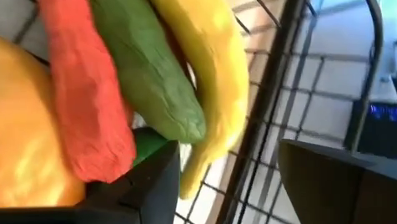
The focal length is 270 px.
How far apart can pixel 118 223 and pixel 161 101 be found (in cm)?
10.4

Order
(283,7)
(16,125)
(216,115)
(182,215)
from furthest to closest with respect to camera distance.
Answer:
(283,7)
(182,215)
(216,115)
(16,125)

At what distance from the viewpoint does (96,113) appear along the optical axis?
0.125 meters

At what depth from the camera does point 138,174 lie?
0.075 metres

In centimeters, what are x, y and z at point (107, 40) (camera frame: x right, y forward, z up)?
(-4.6, 13.7, 3.6)

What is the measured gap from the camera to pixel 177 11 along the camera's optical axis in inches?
5.79

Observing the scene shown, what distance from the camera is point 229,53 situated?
0.543 ft

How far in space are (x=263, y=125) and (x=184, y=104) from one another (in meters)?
0.165

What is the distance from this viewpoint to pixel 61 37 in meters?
0.116

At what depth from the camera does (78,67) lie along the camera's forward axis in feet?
0.393

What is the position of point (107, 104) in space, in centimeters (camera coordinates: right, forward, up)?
(-4.2, 12.8, 0.3)

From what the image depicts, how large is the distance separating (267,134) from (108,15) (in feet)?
0.732

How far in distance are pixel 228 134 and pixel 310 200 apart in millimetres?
99

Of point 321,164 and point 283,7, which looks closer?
point 321,164

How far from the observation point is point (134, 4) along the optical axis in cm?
13.7

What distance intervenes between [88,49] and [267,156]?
240 millimetres

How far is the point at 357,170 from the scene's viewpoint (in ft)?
0.213

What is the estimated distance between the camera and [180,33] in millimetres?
155

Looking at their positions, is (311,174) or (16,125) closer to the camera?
(311,174)

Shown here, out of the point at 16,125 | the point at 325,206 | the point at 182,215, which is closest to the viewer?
the point at 325,206

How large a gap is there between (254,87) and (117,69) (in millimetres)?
177

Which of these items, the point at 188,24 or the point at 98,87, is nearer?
the point at 98,87

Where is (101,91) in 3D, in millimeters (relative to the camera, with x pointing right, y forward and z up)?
(-44, 125, 9)
